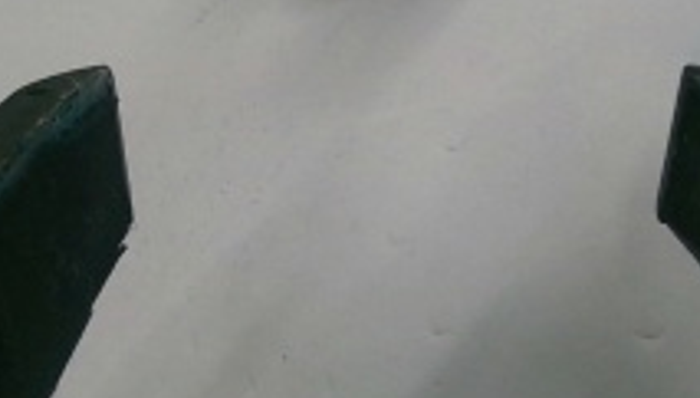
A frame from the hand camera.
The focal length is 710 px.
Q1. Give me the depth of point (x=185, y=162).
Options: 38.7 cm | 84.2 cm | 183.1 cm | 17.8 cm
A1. 17.8 cm

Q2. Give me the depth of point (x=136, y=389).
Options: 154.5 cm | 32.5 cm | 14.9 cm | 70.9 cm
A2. 14.9 cm

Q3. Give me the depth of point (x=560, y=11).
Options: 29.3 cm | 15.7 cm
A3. 15.7 cm

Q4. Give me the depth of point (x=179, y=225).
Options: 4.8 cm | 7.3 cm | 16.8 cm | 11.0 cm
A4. 16.8 cm

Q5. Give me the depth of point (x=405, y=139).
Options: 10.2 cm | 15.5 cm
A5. 15.5 cm

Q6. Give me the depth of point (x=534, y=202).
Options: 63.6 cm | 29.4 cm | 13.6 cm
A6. 13.6 cm

